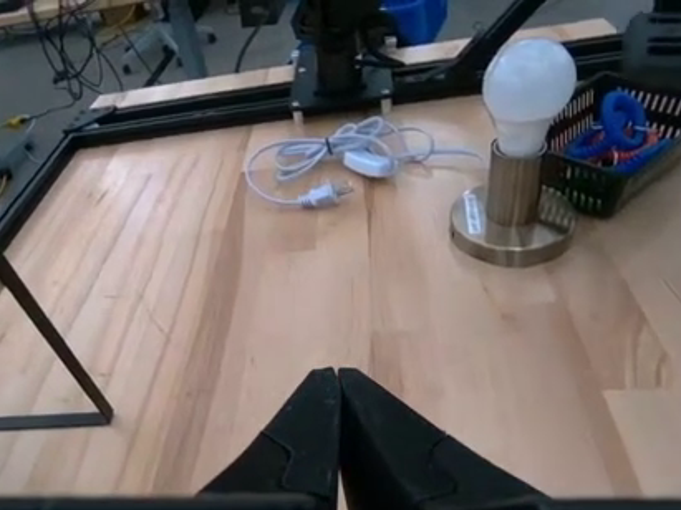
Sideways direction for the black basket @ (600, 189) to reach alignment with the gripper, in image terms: left.
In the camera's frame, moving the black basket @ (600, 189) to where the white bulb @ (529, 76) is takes 8.8 cm to the left, 6.0 cm up and 7.0 cm back.
